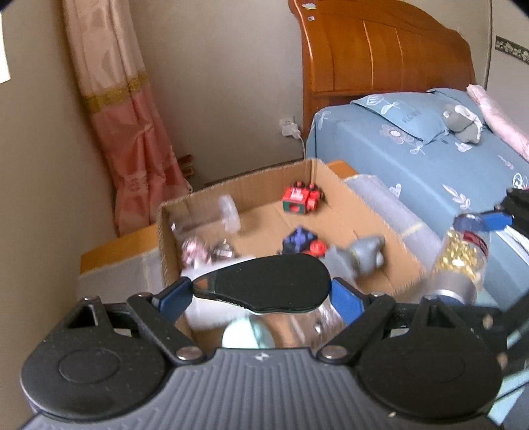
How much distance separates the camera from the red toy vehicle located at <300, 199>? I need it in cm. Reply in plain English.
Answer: The distance from the camera to the red toy vehicle located at <300, 199> is 36.1 centimeters.
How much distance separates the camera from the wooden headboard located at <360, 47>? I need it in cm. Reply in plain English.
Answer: The distance from the camera to the wooden headboard located at <360, 47> is 91.8 centimeters.
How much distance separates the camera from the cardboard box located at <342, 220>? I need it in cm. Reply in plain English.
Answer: The distance from the camera to the cardboard box located at <342, 220> is 35.4 centimeters.
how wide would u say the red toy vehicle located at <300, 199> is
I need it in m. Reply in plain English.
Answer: The red toy vehicle located at <300, 199> is roughly 0.056 meters across.
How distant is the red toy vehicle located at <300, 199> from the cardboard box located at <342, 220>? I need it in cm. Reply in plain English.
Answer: Measured point to point, the cardboard box located at <342, 220> and the red toy vehicle located at <300, 199> are 7.1 centimeters apart.
